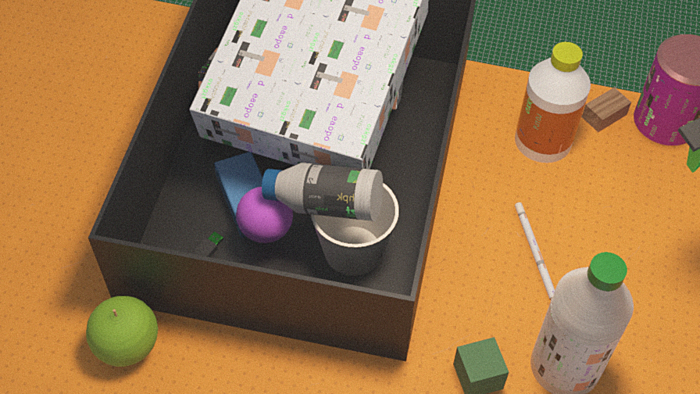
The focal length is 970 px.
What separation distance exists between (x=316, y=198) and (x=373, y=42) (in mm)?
173

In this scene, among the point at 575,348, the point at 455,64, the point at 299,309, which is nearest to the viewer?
the point at 575,348

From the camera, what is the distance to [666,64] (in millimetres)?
1021

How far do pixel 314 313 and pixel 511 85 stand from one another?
1.349 ft

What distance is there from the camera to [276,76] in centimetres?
95.1

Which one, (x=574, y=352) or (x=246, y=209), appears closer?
(x=574, y=352)

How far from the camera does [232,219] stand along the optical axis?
40.60 inches

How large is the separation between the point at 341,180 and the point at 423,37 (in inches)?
12.15

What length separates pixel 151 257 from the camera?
34.70 inches

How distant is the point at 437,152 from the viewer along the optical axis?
1.086 meters

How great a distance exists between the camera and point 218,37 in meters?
1.163

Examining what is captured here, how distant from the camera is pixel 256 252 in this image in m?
1.007

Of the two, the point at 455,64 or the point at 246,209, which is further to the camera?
the point at 455,64

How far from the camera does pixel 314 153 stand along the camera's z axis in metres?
0.935

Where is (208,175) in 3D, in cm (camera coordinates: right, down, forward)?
(-15.5, -2.4, 106.4)

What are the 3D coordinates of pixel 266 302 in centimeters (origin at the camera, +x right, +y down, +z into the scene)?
(-7.8, 9.9, 90.5)

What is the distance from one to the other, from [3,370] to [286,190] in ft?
1.060

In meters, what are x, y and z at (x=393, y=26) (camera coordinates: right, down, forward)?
(0.043, -0.170, 0.969)

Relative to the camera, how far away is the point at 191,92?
1094mm

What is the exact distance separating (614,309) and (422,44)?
45.8cm

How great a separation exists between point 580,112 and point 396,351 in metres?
0.327

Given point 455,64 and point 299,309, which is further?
point 455,64

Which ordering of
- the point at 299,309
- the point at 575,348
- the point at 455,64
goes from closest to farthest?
the point at 575,348
the point at 299,309
the point at 455,64
